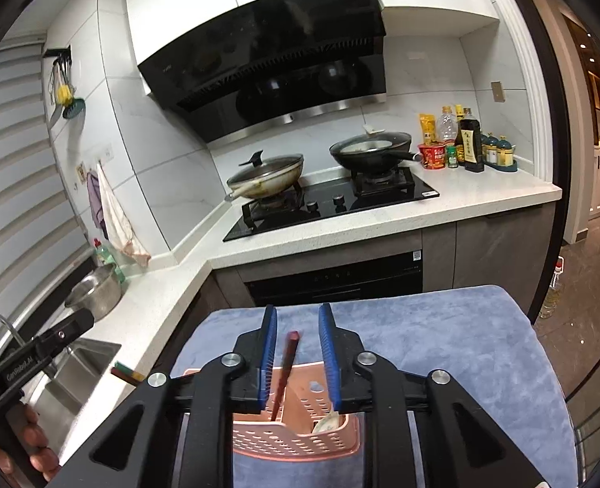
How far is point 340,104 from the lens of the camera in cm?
95.3

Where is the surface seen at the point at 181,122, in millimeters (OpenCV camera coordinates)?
(-547, -574, 945)

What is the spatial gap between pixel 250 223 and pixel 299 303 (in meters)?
0.347

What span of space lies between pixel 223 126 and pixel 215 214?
42.7 cm

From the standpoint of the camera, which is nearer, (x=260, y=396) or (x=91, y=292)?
(x=260, y=396)

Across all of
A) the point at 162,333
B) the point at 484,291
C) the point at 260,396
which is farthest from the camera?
the point at 162,333

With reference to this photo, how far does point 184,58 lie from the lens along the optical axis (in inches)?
24.61

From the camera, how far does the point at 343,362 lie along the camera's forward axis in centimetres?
7.4

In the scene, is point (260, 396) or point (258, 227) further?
point (258, 227)

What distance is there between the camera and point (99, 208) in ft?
2.219

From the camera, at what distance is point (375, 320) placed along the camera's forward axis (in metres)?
0.419

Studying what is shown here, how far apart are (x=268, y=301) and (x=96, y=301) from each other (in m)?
0.628

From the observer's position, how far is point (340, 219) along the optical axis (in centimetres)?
73.8

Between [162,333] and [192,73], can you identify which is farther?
[192,73]

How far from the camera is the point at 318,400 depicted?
0.246 meters

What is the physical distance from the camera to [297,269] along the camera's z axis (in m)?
0.763

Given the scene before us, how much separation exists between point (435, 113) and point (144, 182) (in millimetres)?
1307

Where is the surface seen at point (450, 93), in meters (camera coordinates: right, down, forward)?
(0.761, -0.764, 0.888)

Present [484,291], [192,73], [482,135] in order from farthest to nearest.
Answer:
[482,135] → [192,73] → [484,291]

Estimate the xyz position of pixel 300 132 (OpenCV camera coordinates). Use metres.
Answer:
(0.001, -0.538, 1.100)

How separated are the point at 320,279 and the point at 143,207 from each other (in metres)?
0.652

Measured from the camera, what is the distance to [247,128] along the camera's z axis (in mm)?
1045

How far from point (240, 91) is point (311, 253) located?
74.5 centimetres
